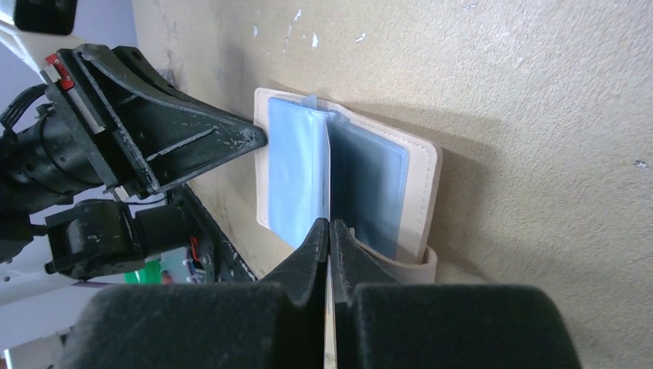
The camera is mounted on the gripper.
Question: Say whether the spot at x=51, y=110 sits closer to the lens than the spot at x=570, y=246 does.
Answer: No.

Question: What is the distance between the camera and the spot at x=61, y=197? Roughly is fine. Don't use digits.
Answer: Twenty-five centimetres.

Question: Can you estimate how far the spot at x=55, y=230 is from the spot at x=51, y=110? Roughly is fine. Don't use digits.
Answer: Nineteen centimetres.

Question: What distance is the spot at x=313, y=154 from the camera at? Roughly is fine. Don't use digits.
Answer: Eighteen centimetres.

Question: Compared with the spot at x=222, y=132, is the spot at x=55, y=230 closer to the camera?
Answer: No.

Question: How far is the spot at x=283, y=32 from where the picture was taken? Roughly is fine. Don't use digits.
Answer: Twenty centimetres.

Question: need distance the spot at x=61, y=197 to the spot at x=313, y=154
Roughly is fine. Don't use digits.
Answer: Twenty centimetres.

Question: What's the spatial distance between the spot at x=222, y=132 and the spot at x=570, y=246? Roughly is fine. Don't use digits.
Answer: Twenty centimetres.

